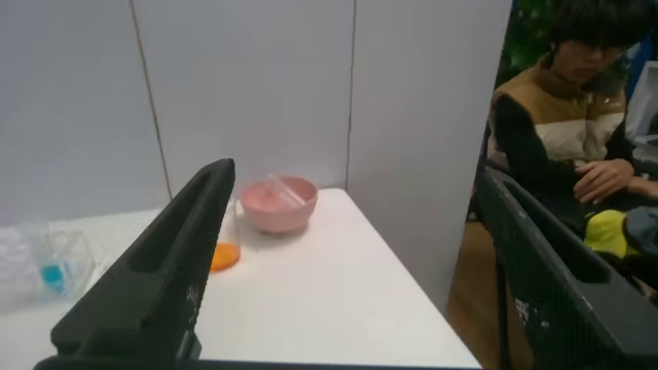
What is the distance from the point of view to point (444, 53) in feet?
2.471

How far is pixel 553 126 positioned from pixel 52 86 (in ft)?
3.844

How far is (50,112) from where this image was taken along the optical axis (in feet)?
1.894

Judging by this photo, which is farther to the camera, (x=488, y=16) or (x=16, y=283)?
(x=488, y=16)

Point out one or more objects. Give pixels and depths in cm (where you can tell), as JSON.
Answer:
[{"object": "beaker", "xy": [224, 252]}, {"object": "seated person", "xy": [576, 134], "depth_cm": 94.5}]

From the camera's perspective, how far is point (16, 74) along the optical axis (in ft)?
1.775

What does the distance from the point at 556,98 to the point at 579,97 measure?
0.070 meters

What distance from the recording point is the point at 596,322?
0.220 ft

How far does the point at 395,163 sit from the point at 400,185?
6.7 centimetres

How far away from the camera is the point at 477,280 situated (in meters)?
1.527

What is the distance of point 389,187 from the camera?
0.868 metres

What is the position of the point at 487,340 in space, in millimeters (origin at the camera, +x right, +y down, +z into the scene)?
(600, 565, 1232)

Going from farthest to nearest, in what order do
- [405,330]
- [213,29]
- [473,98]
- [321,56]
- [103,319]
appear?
[473,98]
[321,56]
[213,29]
[405,330]
[103,319]

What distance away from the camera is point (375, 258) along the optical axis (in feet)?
1.865

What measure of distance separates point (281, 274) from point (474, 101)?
64.6cm

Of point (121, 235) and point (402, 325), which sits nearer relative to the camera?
point (402, 325)

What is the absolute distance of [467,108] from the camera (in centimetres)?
83.7

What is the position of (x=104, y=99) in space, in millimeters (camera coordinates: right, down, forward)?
(-398, -161, 592)
